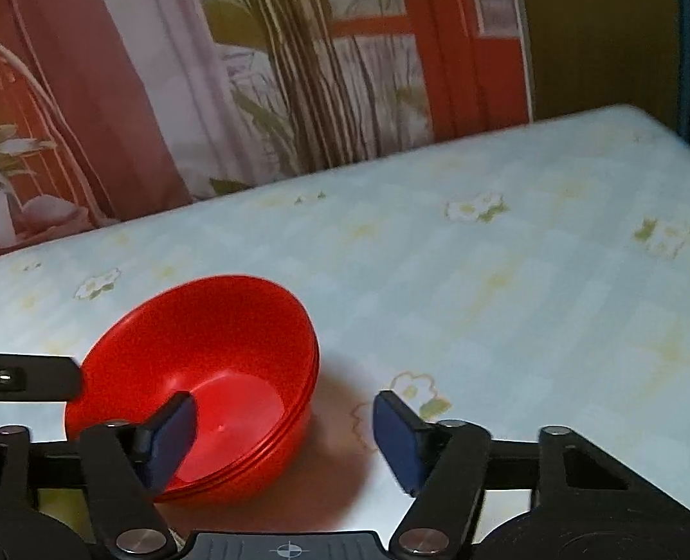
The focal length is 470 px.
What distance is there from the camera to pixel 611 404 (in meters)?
0.193

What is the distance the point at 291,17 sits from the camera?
1.330 feet

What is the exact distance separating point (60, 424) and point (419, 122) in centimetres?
41.1

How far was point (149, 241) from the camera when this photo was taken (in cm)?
41.2

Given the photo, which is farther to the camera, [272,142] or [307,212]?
[272,142]

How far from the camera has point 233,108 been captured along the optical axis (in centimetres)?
46.9

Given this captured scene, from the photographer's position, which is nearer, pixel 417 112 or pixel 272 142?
pixel 417 112

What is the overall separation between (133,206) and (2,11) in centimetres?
30.2

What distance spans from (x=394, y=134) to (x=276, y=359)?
33.5 centimetres

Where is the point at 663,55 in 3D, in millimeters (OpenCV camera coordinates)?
(399, -269, 443)

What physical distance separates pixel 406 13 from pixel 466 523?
17.35 inches

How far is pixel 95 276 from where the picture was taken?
389 mm

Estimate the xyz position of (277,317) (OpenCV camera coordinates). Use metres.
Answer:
(-0.027, 0.015, 0.195)

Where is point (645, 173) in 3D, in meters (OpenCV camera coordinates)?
(0.239, -0.082, 0.318)

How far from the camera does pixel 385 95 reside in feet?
1.465

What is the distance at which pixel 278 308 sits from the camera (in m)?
0.192

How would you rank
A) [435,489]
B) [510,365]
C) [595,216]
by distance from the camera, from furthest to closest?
[595,216]
[510,365]
[435,489]

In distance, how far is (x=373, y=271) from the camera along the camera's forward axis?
306mm

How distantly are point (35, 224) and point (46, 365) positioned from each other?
515mm

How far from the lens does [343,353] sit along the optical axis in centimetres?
25.9

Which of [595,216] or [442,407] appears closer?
[442,407]

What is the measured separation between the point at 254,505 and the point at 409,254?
7.15 inches

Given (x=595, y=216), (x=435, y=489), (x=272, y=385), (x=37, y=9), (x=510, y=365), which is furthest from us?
(x=37, y=9)
